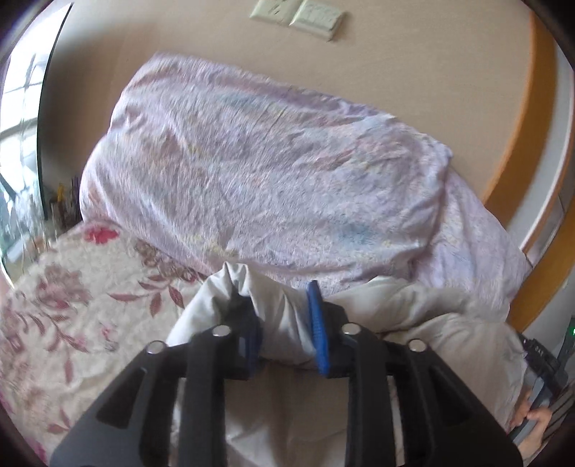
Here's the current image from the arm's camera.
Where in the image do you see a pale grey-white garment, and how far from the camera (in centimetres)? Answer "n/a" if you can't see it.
column 413, row 323, 11.2 centimeters
